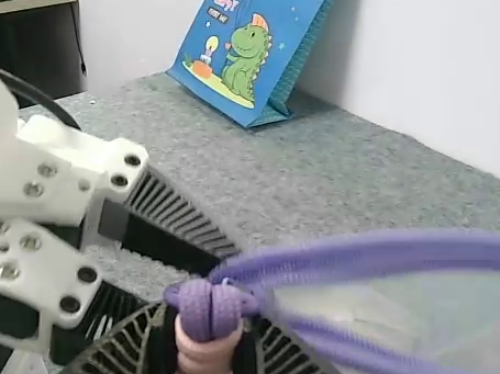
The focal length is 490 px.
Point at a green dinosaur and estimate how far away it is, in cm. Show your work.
Position in the image: (248, 38)
Opposite edges: (234, 93), (259, 14)
Size in the image = √((259 − 234)² + (93 − 14)²) = 83 px
True size ≈ 10.3 cm
Depth = focal length × true size / size in the image = 490 × 10.3 / 83 = 60.8 cm
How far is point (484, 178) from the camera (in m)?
0.54
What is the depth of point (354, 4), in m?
0.61
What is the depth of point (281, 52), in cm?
60.2
